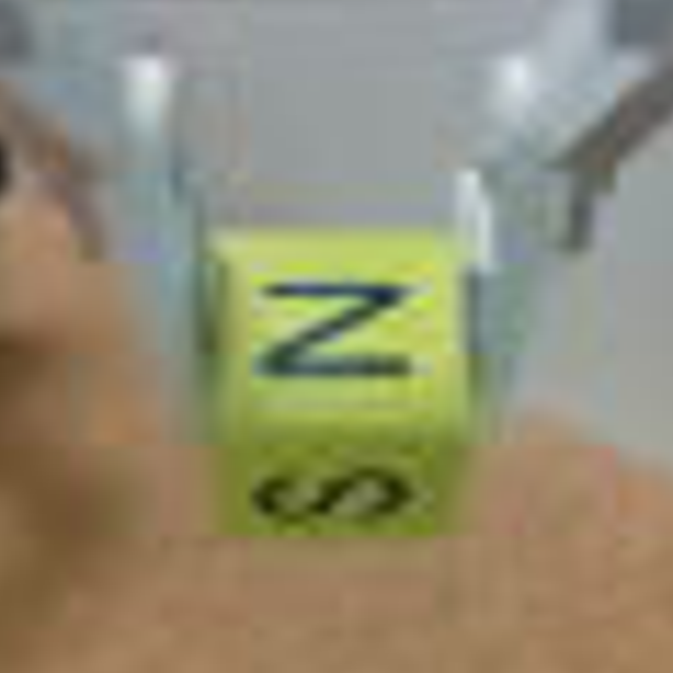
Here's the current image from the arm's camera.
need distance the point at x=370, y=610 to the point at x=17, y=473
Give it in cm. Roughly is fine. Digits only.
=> 16
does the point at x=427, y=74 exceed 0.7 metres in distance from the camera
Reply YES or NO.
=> NO.
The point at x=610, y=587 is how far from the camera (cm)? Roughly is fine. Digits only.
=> 47
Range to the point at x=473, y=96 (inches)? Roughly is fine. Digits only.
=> 19
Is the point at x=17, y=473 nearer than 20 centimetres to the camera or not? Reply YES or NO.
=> NO.
